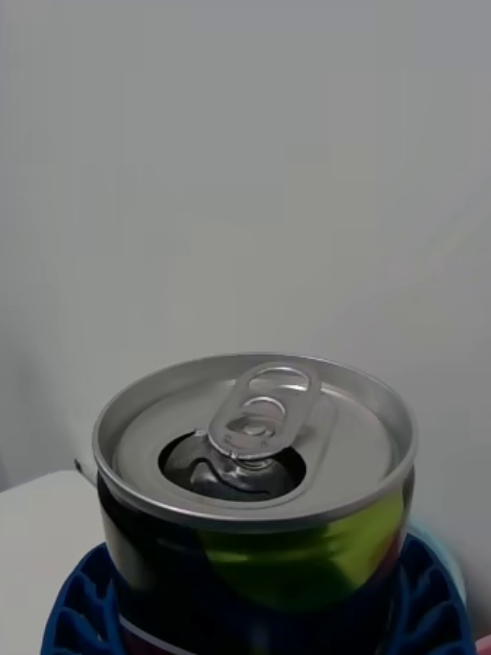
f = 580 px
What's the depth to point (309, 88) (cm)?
34.4

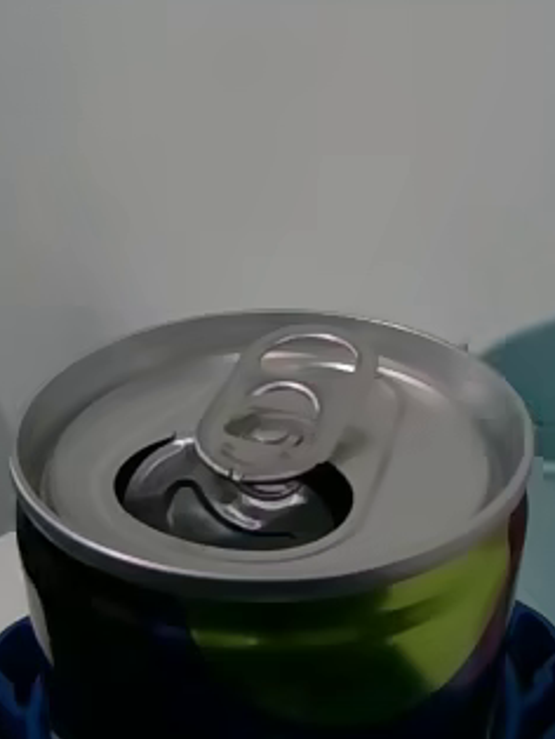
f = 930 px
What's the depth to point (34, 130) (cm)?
99.7

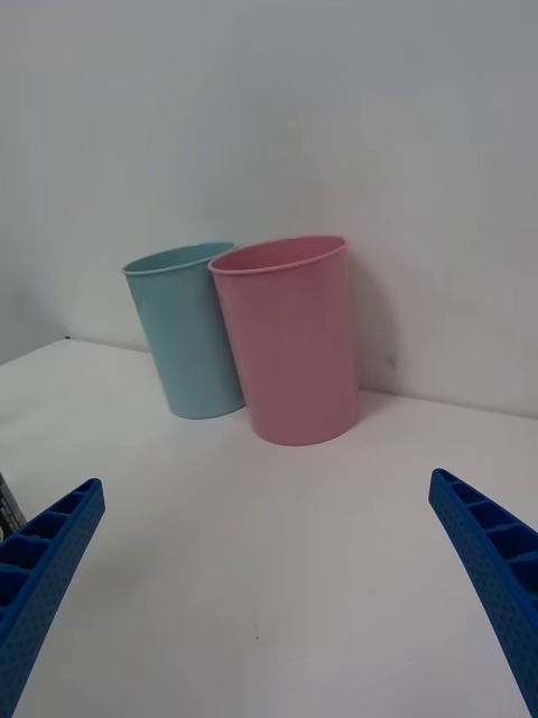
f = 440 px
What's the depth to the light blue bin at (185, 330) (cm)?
57.9

